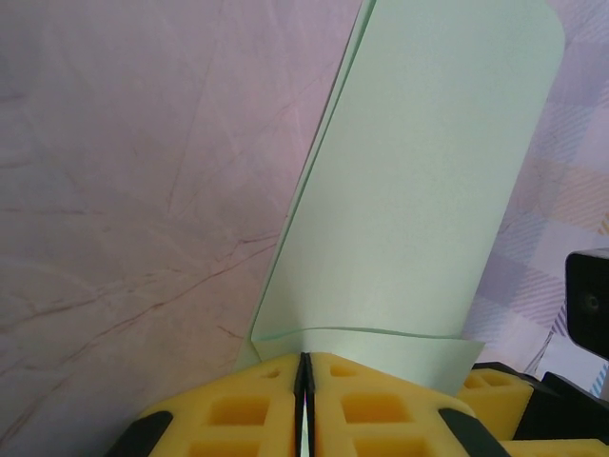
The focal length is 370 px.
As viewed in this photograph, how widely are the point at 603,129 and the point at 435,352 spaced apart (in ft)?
0.824

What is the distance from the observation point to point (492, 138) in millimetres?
118

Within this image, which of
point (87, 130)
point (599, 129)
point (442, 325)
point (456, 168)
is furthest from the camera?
point (599, 129)

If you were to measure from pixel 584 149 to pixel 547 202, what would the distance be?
5.6cm

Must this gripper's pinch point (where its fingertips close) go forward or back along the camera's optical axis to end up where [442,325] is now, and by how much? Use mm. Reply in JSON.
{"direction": "forward", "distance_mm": 38}

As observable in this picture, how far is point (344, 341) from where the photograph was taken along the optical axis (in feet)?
0.328

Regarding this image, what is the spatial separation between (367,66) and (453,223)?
64mm

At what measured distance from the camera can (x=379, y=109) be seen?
0.080m

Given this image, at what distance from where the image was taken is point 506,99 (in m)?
0.117

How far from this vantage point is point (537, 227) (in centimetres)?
23.0

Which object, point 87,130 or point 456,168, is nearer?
point 87,130

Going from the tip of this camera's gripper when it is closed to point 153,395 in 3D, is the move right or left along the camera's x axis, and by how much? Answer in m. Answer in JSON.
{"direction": "left", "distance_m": 0.026}

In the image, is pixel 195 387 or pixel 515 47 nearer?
pixel 195 387

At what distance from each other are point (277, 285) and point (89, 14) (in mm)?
54

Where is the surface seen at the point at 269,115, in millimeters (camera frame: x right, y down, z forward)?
(-5, -18, 60)

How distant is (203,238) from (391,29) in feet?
0.183

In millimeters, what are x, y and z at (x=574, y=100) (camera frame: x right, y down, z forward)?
(138, -65, 185)

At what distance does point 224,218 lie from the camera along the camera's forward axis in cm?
6.2

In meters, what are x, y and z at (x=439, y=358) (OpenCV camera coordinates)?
(0.049, 0.045, 0.131)

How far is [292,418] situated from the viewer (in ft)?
0.201

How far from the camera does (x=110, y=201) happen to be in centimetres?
4.8

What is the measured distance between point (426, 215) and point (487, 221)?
0.041 metres

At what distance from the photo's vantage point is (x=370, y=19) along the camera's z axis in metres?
0.070

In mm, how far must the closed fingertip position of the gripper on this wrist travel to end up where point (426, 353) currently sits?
55

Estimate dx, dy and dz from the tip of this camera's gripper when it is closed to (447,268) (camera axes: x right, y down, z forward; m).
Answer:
(0.049, -0.022, 0.031)

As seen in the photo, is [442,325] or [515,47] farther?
[442,325]

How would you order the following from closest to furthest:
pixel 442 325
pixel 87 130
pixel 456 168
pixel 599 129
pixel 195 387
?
pixel 87 130 < pixel 195 387 < pixel 456 168 < pixel 442 325 < pixel 599 129
